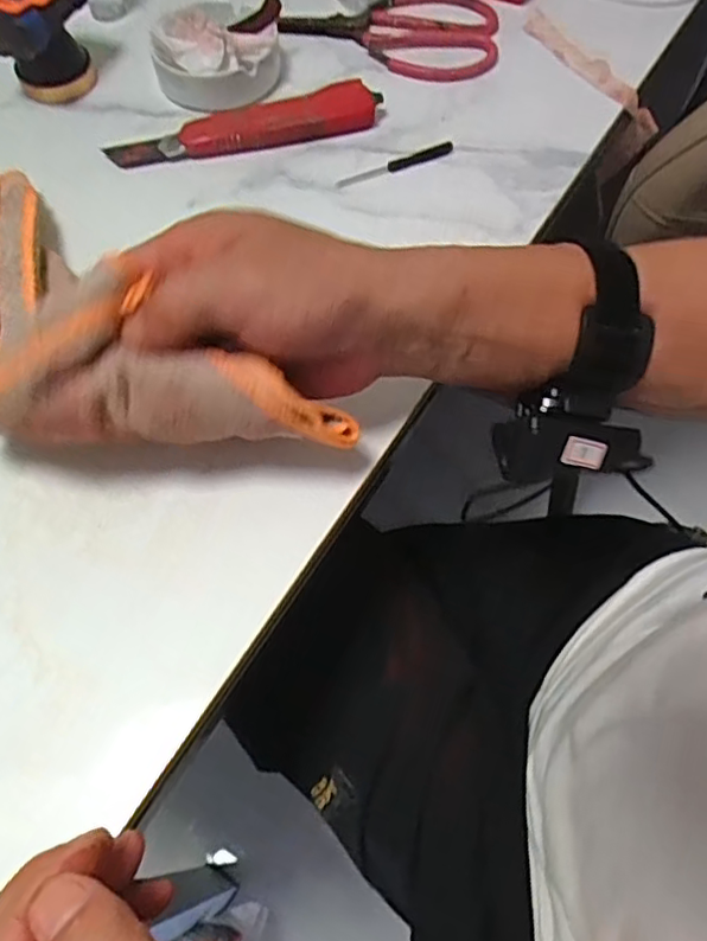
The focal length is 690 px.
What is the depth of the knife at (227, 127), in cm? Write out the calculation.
Edges: (114, 165), (383, 98)
Actual span across the line of sight: about 18.0 cm
Span in pixels = sqrt((383 - 114)^2 + (165 - 98)^2) = 277 px
Distance from the camera = focal length * actual span / span in pixels = 690 * 18.0 / 277 = 44.8 cm
